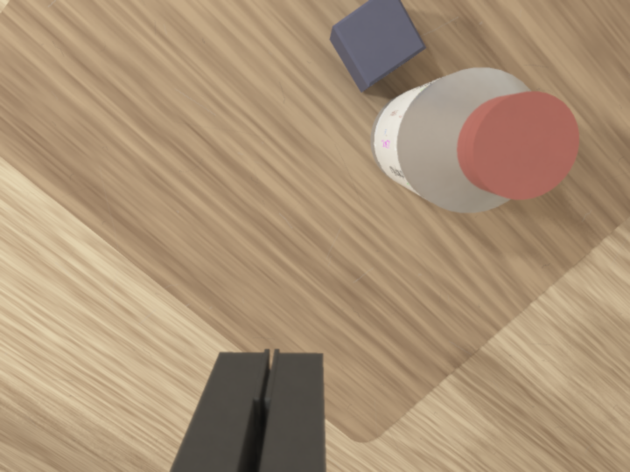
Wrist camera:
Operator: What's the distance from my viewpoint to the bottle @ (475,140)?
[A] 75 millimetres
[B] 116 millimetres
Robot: B
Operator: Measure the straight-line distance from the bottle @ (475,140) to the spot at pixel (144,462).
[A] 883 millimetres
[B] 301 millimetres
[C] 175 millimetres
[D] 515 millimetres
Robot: B
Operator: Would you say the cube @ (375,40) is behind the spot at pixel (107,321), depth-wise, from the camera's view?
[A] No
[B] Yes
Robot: A
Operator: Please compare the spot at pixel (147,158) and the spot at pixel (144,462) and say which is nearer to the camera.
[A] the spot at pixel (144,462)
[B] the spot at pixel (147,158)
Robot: B
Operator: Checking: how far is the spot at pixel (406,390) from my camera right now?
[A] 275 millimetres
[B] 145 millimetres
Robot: A
